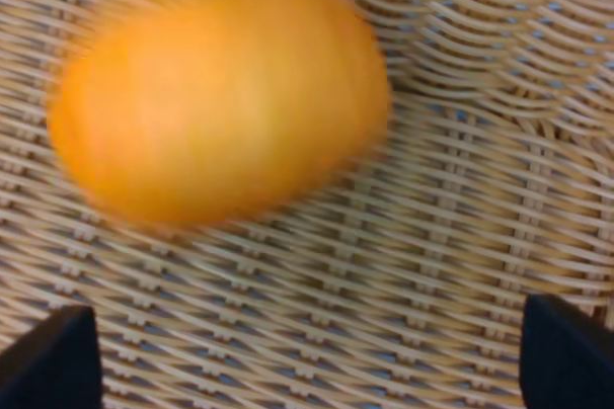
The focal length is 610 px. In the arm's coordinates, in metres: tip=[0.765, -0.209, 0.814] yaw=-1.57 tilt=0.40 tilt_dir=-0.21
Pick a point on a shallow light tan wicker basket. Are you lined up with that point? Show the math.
Shallow light tan wicker basket: at (372, 301)
Where the gripper would land: (286, 280)
Error right in the picture: about 0.026 m
Error up in the picture: about -0.006 m
Picture right, in the arm's axes = (cos(yaw), sin(yaw)) = (cos(-1.57), sin(-1.57)) = (0.001, -1.000)
Picture up, in the arm's axes = (-sin(yaw), cos(yaw)) = (1.000, 0.001)
Move = error right * picture right + error up * picture up = 0.026 * (0.001, -1.000) + (-0.006) * (1.000, 0.001) = (-0.006, -0.026) m
New position = tip + move = (0.765, -0.209) + (-0.006, -0.026) = (0.759, -0.235) m
Distance to move = sqrt((-0.006)^2 + (-0.026)^2) = 0.027 m
Lined up (within 0.02 m)? 0.027 >= 0.02, so no
